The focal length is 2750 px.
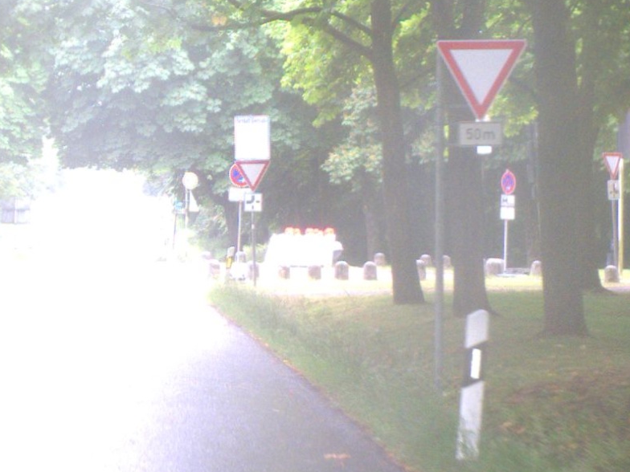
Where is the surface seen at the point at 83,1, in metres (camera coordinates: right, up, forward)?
(-4.31, 4.36, 51.22)

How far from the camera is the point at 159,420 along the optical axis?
19.8 metres

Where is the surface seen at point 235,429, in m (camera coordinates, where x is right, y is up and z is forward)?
(-0.56, -1.36, 19.34)

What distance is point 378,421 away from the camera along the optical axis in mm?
20793

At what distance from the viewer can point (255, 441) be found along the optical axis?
1857cm

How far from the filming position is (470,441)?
1592 centimetres

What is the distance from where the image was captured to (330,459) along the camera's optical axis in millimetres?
17456

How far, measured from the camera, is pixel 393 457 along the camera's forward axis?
17.7 meters

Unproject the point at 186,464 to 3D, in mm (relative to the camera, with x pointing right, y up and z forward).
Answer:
(-788, -1395, 16907)

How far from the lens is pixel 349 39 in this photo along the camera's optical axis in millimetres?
59631

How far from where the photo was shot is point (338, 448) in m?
18.3

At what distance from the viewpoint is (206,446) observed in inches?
702
